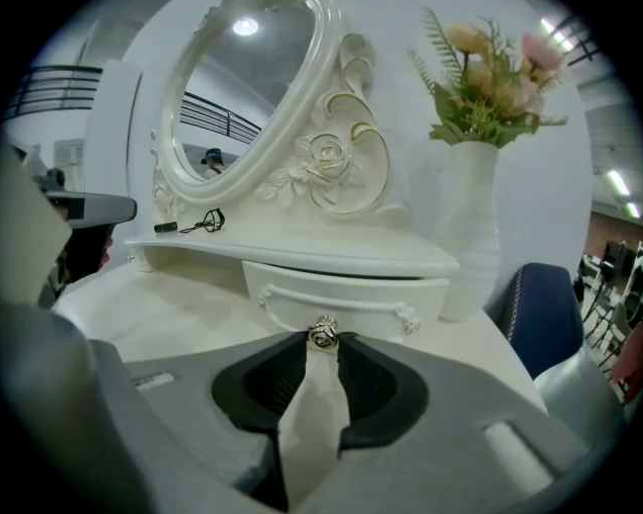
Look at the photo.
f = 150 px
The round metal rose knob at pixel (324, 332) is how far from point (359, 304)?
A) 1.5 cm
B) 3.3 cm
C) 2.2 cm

B

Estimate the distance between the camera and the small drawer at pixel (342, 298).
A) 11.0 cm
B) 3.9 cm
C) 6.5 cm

A

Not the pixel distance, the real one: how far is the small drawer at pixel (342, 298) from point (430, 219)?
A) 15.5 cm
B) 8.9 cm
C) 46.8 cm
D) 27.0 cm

A

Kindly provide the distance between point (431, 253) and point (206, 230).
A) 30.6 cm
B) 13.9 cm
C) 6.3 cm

A

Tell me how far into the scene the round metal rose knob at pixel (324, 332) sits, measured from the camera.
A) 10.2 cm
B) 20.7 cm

A

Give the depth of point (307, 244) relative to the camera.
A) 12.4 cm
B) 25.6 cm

A

